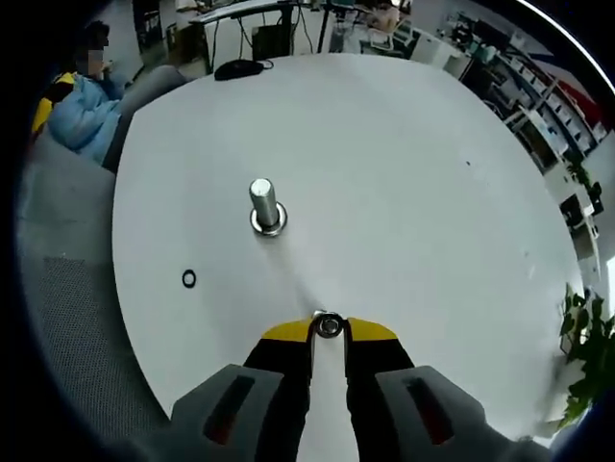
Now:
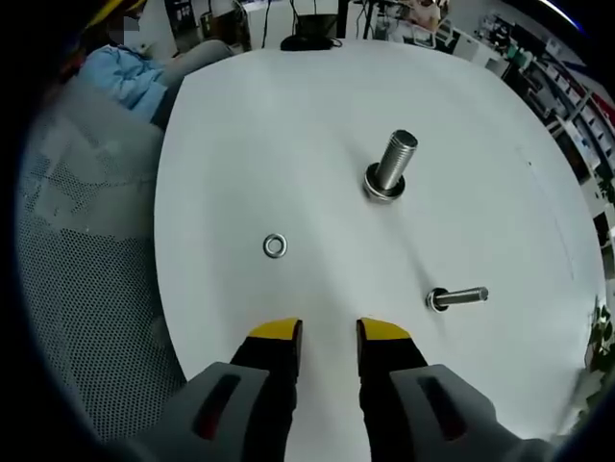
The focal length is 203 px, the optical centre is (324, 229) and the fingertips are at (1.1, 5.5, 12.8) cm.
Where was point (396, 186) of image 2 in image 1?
[276, 222]
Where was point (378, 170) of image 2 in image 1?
[256, 212]
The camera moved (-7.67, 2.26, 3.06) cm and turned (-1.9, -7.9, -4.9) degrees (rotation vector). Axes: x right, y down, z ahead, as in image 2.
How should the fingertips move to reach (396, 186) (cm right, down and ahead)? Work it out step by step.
Same point in image 1: (276, 222)
Lens distortion: small
Without the rotation = (276, 222) rotated by (1.9, 7.9, 4.9) degrees = (306, 213)
Disparity in x = 306 − 396 = -90 px
Pixels from centre = 306 − 324 = -18 px
Depth = (focal length × move right − pixels from centre × move ahead) / disparity = (203 × (-7.67) − (-18) × 3.06) / (-90) = (-1557.01 − (-55.08)) / (-90) = -1501.93 / (-90) = 16.7 cm
Right of the camera ≈ 6.3 cm
Down from the camera ≈ -3.8 cm
Offset = (right, down, depth) − fingertips = (6.3, -3.8, 16.7) − (1.1, 5.5, 12.8) = (5.2, -9.3, 3.9) cm
If I closed now, would that point be between the fingertips? no
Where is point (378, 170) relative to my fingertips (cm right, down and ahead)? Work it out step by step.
Same point in image 1: (256, 212)
Lens distortion: small
Without the rotation = (256, 212) rotated by (1.9, 7.9, 4.9) degrees = (288, 202)
Disparity in x = 288 − 378 = -90 px
Pixels from centre = 288 − 324 = -36 px
Depth = (focal length × move right − pixels from centre × move ahead) / disparity = (203 × (-7.67) − (-36) × 3.06) / (-90) = (-1557.01 − (-110.16)) / (-90) = -1446.85 / (-90) = 16.1 cm
Right of the camera ≈ 4.5 cm
Down from the camera ≈ -4.9 cm
Offset = (right, down, depth) − fingertips = (4.5, -4.9, 16.1) − (1.1, 5.5, 12.8) = (3.4, -10.4, 3.3) cm
If I closed now, would that point be between the fingertips? no
